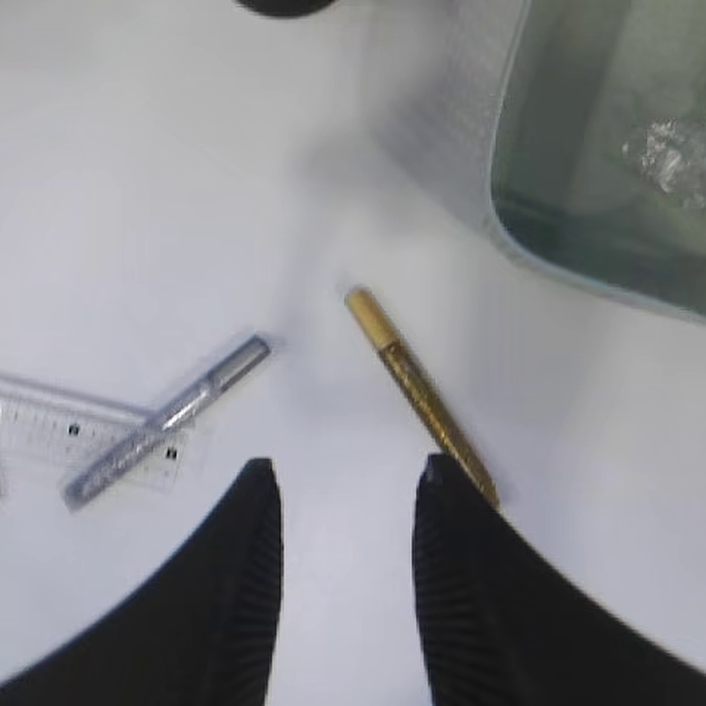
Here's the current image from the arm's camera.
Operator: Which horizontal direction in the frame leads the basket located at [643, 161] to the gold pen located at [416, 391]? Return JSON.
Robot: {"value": "left"}
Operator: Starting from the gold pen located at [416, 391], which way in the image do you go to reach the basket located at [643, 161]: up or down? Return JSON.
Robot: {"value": "up"}
